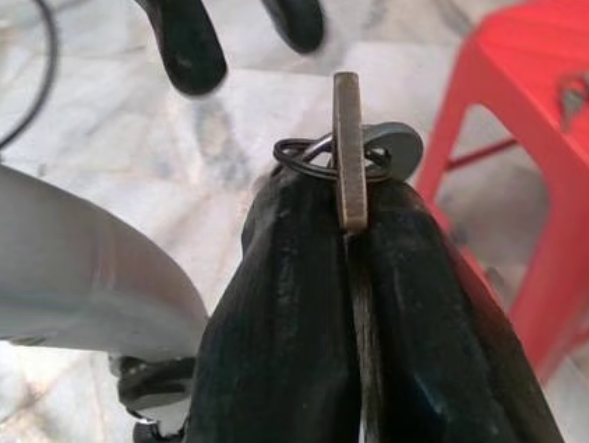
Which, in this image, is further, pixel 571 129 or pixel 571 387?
pixel 571 387

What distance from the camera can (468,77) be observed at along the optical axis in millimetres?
607

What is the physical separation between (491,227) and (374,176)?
92.1 cm

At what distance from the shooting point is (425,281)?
64 mm

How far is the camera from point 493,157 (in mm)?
1019

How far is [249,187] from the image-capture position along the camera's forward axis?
42.16 inches

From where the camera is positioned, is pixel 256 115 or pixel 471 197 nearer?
pixel 471 197

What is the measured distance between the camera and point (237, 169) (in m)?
1.098

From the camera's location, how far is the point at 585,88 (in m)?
0.522

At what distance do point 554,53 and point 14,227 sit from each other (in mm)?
520

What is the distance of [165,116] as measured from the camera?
1.209 m

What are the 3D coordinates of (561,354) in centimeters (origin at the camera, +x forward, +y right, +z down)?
(75.1, 35.8, 17.7)

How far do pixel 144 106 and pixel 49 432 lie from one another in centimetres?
66.3

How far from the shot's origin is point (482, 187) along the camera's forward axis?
987 mm

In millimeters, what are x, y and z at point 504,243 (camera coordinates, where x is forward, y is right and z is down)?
(926, 350, 37)

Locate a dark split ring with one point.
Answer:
(302, 151)

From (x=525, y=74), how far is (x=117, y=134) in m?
0.891

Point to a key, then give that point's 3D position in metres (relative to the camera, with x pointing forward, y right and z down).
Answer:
[351,165], at (0.078, 0.008, -0.008)

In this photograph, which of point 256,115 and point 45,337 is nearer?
point 45,337
